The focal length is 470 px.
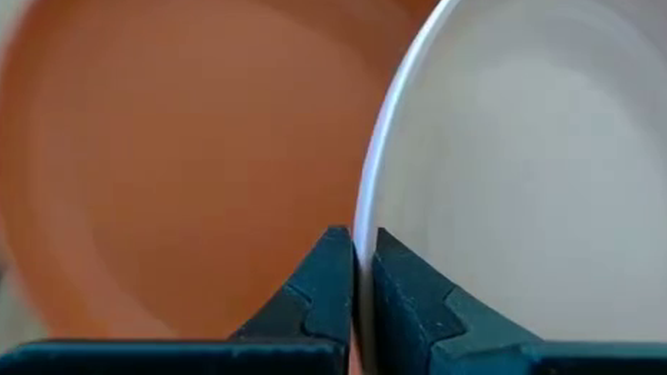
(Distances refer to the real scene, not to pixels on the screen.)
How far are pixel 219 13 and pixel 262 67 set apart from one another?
0.094 ft

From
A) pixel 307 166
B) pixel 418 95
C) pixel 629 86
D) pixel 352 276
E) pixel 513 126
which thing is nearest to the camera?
pixel 352 276

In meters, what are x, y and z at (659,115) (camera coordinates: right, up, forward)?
(0.119, 0.027, 0.171)

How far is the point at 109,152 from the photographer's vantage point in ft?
0.576

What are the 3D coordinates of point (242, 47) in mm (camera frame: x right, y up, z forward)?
(-39, 60, 196)

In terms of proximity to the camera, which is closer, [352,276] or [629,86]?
[352,276]

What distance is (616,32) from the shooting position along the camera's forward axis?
0.515 feet

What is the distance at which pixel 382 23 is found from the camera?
0.695ft

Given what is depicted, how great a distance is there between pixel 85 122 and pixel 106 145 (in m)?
0.012

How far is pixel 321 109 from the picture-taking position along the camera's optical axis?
0.206 meters

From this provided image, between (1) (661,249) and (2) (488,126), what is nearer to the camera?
(2) (488,126)

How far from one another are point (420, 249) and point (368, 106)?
101 millimetres

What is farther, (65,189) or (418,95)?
(65,189)

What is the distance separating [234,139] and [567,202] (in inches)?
5.01

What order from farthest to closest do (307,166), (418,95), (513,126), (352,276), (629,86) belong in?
(307,166) → (629,86) → (513,126) → (418,95) → (352,276)

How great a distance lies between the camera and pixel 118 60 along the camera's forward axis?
0.178 m

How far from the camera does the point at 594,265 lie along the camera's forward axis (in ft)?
0.518

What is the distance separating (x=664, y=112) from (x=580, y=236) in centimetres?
6.2

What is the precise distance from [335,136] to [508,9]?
0.094 meters

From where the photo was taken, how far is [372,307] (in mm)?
89

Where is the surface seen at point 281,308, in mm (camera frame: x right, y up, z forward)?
(-8, -17, 68)

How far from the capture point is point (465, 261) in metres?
0.136

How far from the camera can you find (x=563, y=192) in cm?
15.3
